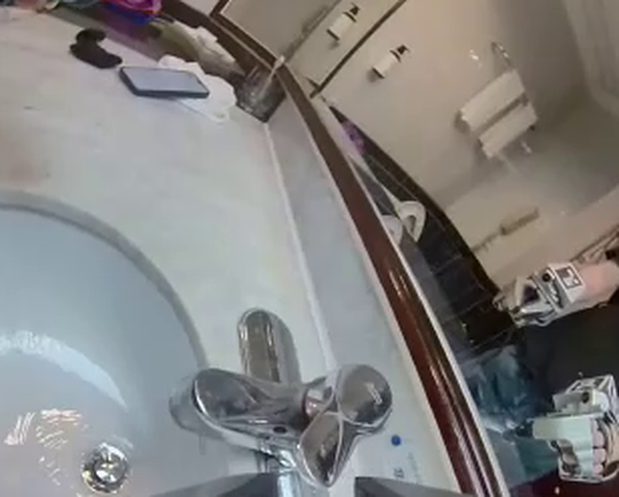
Where along the depth axis is pixel column 356, row 461, counting from the camera? A rough figure will do.
The camera is separated from pixel column 356, row 461 by 25 centimeters.
If I'm looking through this camera, how far away is pixel column 59, row 272? A rough figure will do.
From the lens, pixel column 59, row 272 is about 22 centimeters away.
Range to pixel column 569, row 212? A rough figure will do.
The camera is separated from pixel column 569, row 212 by 133 centimeters.
between pixel column 360, row 252 and pixel column 268, row 186 which is further from camera
Of pixel column 360, row 252 and pixel column 268, row 186, the more distant from the viewpoint is pixel column 268, row 186.
camera to pixel column 242, row 467 distance pls
A rough figure will do.
Measured from the camera, pixel column 242, row 467 is 19 centimeters away.
